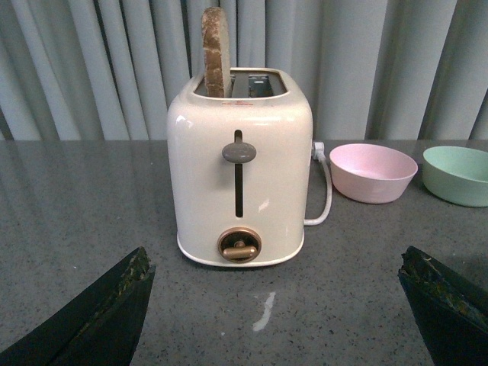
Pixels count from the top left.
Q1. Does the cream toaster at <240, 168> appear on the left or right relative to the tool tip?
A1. left

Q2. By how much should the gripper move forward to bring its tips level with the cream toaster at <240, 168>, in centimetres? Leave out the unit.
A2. 13.0

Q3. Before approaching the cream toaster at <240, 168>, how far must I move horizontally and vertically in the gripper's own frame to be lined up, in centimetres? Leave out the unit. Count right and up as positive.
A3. [-1.1, -3.4]

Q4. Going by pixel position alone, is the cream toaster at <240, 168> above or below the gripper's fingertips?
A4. above

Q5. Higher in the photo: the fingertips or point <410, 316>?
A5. the fingertips

